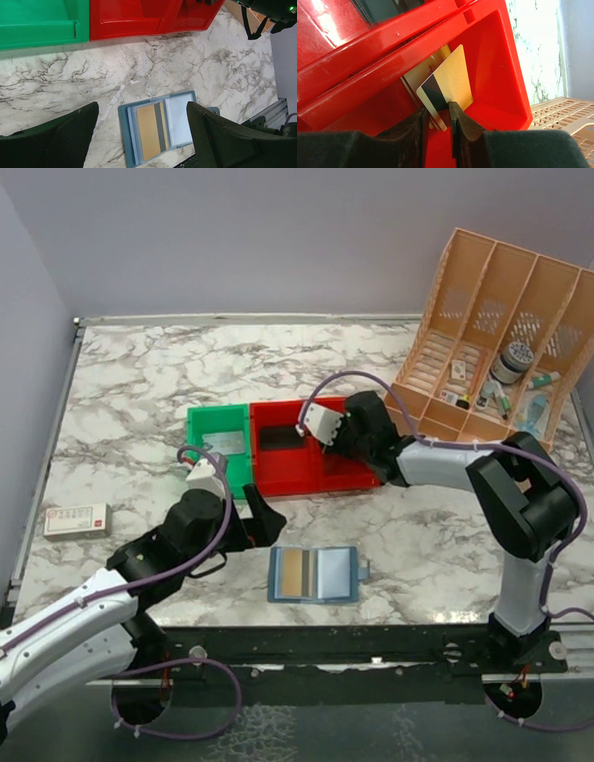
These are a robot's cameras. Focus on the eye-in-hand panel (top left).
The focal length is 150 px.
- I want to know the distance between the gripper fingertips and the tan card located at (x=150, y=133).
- roughly 0.12 m
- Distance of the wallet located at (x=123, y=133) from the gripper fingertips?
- roughly 0.10 m
